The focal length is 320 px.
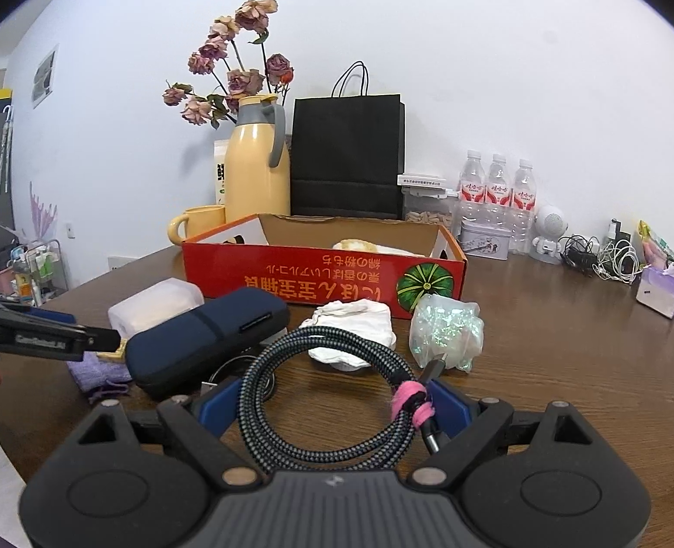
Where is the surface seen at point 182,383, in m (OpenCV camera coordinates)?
(-0.110, 0.076, 0.202)

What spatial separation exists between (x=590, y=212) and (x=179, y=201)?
122.5cm

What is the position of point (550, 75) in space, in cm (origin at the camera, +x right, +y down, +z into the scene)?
(51.9, -50.8, 55.3)

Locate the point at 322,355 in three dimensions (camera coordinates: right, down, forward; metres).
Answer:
(-0.011, 0.061, 0.239)

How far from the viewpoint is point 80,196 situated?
1.16 m

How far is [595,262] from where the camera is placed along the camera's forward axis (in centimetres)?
57.5

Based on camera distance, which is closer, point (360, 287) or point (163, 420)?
point (163, 420)

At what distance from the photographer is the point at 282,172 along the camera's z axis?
625mm

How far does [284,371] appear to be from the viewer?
0.811 ft

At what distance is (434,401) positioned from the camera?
0.390ft

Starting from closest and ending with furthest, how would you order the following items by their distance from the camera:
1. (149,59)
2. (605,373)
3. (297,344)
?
(297,344) → (605,373) → (149,59)

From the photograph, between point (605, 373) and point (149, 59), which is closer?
point (605, 373)

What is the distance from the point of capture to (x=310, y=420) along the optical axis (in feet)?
0.64

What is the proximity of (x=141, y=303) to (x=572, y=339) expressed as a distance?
469 millimetres

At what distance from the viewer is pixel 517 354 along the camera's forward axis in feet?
0.90

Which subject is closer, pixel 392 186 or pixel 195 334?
pixel 195 334

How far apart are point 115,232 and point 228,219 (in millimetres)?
867

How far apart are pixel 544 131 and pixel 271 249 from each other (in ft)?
2.33

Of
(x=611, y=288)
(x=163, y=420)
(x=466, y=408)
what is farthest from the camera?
(x=611, y=288)

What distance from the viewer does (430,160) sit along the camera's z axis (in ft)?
2.38

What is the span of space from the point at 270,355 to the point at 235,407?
0.03m

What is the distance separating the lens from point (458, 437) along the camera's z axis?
67 mm

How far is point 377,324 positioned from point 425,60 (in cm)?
70.2
